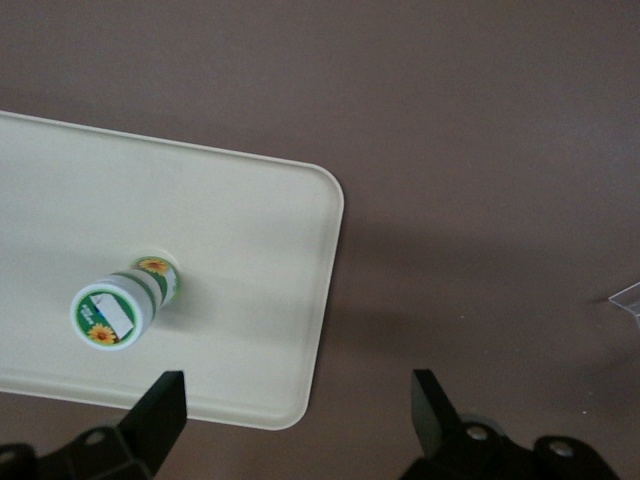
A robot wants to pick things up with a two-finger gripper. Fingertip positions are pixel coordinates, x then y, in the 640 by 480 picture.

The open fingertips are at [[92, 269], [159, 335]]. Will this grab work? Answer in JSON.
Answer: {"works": true}

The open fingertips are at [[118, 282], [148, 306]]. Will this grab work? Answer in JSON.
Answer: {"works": false, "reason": "too_narrow"}

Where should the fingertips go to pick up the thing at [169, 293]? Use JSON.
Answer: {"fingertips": [[93, 267], [156, 338]]}

